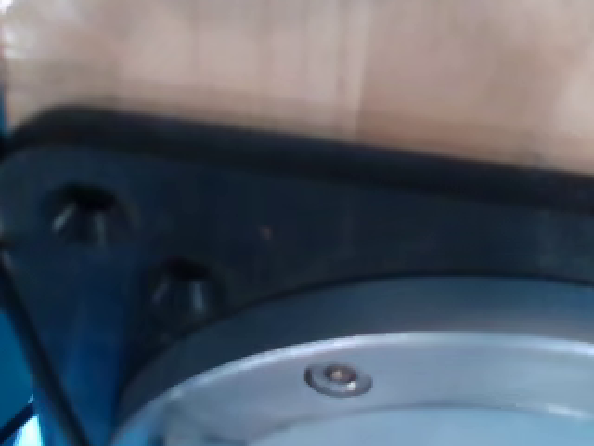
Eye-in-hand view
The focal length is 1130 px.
Camera-to-black mounting plate located at <448, 212> range? Give it in metres.
Answer:
0.135
What's the distance from my viewpoint to pixel <374, 119>? Give it in metres.
Answer:
0.135
Is pixel <565, 320> less than 0.087m from the camera? True or false?
Answer:
false
